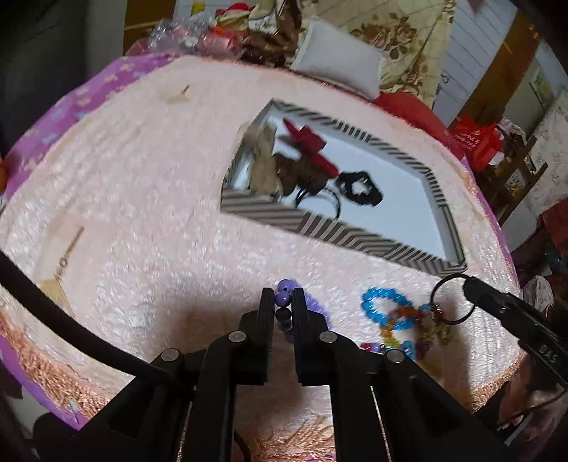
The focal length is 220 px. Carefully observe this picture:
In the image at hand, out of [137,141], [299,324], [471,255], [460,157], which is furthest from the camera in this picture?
[460,157]

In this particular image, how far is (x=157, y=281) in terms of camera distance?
0.155 meters

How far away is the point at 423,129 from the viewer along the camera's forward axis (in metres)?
0.602

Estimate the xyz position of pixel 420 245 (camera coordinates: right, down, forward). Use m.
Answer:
(0.195, 0.009, 0.268)

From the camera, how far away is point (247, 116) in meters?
0.322

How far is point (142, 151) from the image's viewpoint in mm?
223

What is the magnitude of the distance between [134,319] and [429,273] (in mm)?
333

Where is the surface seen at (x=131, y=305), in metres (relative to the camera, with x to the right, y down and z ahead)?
(-0.122, 0.053, 0.138)

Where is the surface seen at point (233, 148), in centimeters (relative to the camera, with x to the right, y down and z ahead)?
(-6.7, -11.9, 26.5)

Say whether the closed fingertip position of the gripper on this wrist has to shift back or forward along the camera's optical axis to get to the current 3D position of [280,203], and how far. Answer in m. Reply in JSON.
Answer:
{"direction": "forward", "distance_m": 0.054}

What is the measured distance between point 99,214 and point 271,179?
0.605ft

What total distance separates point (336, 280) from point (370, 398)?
15.8cm

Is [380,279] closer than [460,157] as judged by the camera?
Yes

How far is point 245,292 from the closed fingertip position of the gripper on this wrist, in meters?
0.054

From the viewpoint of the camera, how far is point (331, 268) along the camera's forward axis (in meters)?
0.209

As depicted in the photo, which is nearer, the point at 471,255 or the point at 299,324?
the point at 299,324

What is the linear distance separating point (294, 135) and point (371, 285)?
8.34 inches

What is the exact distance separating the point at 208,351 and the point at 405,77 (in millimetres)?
1248

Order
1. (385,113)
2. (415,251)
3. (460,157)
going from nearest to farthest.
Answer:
(415,251), (385,113), (460,157)

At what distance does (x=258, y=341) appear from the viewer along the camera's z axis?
0.265 ft

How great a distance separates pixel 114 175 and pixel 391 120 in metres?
0.690

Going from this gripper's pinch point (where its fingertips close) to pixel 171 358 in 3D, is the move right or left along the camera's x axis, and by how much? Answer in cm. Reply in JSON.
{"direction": "left", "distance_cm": 4.1}

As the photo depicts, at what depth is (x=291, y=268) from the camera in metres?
0.197

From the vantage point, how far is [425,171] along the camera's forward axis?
1.158 ft

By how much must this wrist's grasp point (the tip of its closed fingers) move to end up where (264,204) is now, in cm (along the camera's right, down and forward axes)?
(-1.7, -6.5, 5.8)

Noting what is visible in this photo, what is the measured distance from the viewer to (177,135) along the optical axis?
25.4 centimetres

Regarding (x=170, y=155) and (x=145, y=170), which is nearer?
(x=145, y=170)
